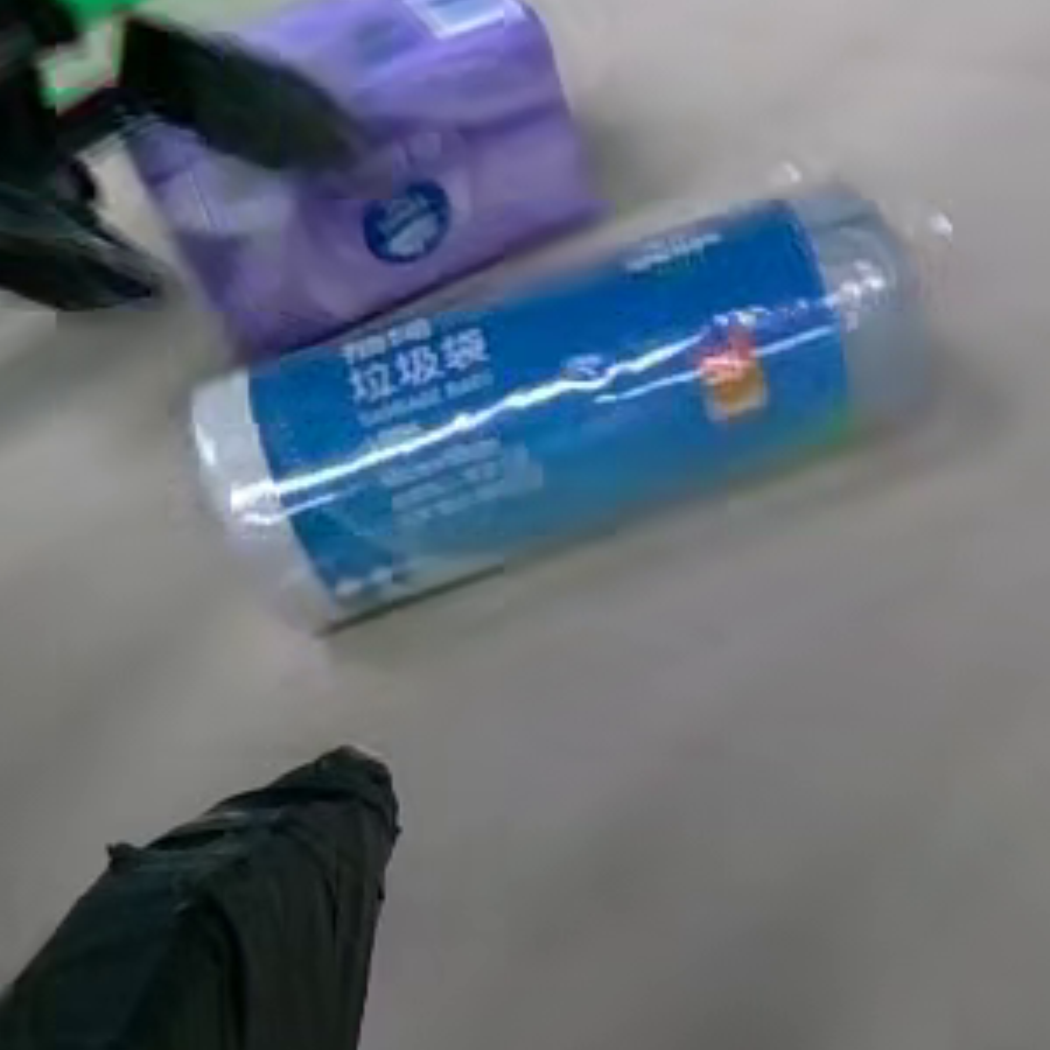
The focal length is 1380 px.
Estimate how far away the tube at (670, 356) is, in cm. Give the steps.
True size: about 15.3 cm
Endpoints: (227, 527), (916, 263)
Size in the image = sqrt((916 - 227)^2 + (527 - 263)^2) = 738 px
Depth = focal length * true size / size in the image = 1380 * 15.3 / 738 = 28.6 cm
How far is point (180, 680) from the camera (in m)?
0.308
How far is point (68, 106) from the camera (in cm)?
35.1
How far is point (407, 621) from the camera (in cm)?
30.3
